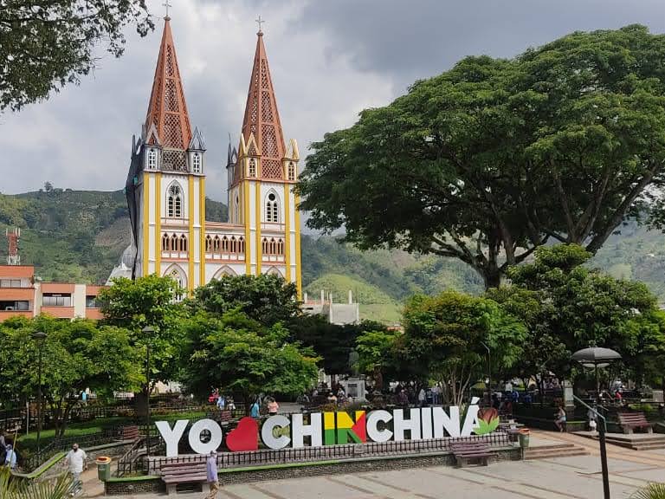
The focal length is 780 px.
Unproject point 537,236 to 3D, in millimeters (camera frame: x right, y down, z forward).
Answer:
(8028, -525, 30720)

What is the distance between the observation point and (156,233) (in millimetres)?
77679

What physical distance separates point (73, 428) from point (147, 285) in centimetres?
762

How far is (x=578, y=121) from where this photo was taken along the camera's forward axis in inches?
1004

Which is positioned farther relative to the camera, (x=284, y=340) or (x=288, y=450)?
(x=284, y=340)

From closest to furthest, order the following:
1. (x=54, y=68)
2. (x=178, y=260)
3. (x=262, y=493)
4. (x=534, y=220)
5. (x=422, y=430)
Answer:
1. (x=54, y=68)
2. (x=262, y=493)
3. (x=422, y=430)
4. (x=534, y=220)
5. (x=178, y=260)

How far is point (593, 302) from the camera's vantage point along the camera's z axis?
24.5m

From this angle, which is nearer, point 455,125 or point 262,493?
point 262,493

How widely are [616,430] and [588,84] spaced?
11991 millimetres

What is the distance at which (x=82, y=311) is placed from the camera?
58807 mm

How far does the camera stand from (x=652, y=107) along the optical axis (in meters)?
25.3

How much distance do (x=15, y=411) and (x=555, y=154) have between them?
23.4 m

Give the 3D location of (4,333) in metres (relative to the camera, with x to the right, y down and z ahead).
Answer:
(-11.22, 2.89, 26.46)

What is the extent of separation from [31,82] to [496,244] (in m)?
25.0

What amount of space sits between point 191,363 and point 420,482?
765 centimetres

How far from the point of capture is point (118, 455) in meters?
20.8

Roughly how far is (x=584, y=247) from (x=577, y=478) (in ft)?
45.0

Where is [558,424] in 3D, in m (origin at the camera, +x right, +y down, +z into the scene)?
(7.05, 5.43, 24.40)

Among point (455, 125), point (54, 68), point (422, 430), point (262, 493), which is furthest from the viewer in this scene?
point (455, 125)

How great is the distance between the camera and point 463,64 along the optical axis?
29.9 metres

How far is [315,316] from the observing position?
3668 centimetres

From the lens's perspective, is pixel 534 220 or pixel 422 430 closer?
pixel 422 430

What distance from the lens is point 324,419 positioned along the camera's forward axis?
18.4 metres
